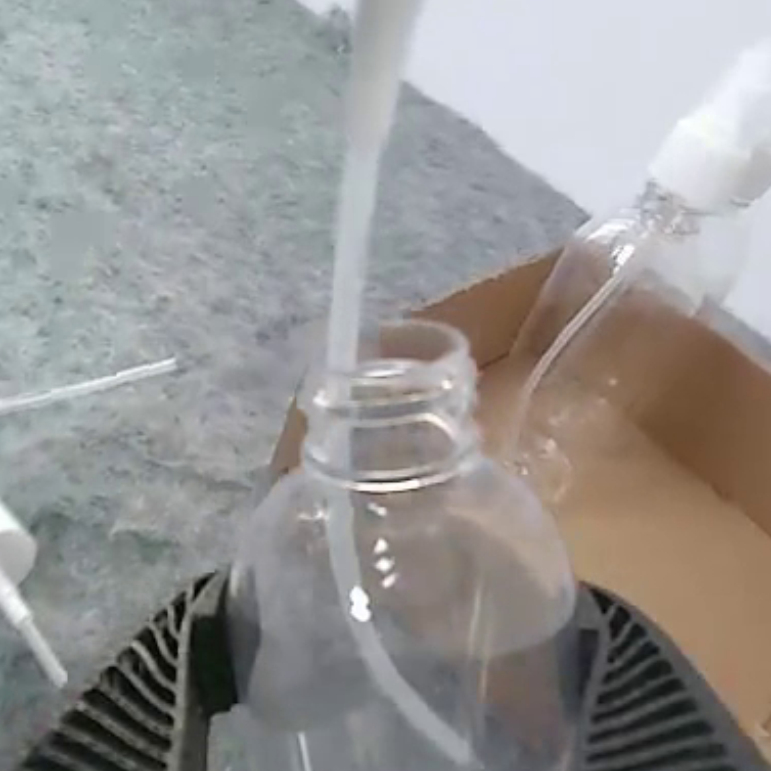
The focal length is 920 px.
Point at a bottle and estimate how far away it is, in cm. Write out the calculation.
Pixel: (403, 635)
Edge pixels: (230, 612), (573, 607)
Size in the image = √((573 − 230)² + (612 − 607)²) = 343 px
Physical size ≈ 4.4 cm
Distance = focal length × physical size ÷ size in the image = 920 × 4.4 ÷ 343 = 11.8 cm
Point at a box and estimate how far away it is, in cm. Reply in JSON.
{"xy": [743, 520], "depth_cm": 33.0}
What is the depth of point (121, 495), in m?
0.25
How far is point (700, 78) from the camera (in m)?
0.44
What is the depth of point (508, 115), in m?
0.50
